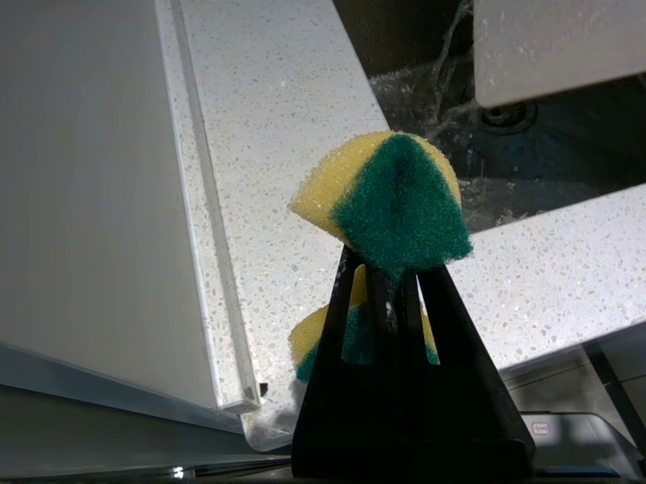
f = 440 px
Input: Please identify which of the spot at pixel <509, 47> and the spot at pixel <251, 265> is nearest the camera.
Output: the spot at pixel <251, 265>
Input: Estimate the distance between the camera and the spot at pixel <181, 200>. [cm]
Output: 34.2 centimeters
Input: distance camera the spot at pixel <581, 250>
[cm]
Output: 30.9 centimeters
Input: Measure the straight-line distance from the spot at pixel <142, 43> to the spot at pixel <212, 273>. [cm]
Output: 22.2 centimeters
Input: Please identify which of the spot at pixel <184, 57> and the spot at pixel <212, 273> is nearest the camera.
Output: the spot at pixel <212, 273>
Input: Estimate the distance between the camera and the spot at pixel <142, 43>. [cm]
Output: 39.0 centimeters
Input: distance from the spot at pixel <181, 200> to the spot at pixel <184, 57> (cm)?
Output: 17.7 centimeters
